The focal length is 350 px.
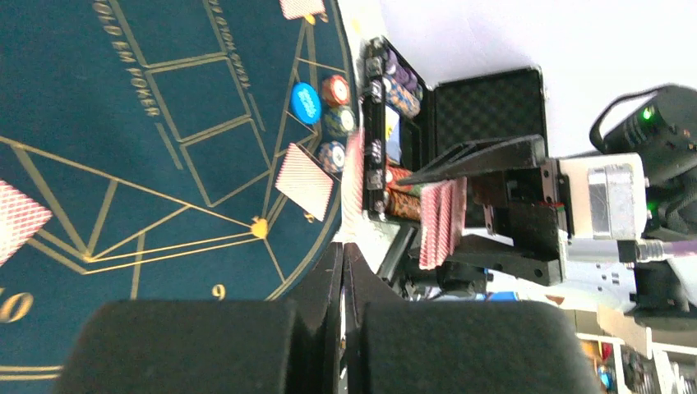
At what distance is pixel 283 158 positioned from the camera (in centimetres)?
40.8

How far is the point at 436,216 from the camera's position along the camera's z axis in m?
0.274

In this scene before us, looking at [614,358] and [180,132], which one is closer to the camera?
[180,132]

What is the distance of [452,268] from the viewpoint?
1.882 ft

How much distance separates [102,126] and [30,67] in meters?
0.050

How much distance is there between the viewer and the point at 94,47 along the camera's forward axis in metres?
0.253

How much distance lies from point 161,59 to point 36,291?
0.639 feet

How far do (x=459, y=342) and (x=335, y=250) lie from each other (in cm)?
9.9

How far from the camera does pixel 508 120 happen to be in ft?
2.192

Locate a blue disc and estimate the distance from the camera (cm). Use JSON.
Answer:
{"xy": [306, 103], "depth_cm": 44.0}

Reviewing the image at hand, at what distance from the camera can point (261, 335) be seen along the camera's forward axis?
0.104ft

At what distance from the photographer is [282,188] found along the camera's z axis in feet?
1.323

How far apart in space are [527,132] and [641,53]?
0.693 feet

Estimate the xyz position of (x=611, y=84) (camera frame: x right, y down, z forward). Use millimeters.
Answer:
(473, -210, 631)

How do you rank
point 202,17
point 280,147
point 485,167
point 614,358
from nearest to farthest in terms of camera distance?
point 485,167 → point 202,17 → point 280,147 → point 614,358

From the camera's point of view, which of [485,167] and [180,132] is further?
[180,132]

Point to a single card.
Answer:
(354, 185)

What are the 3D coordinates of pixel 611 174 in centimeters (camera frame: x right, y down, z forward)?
(16.3, -1.6, 21.7)

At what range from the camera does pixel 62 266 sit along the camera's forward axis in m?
0.229
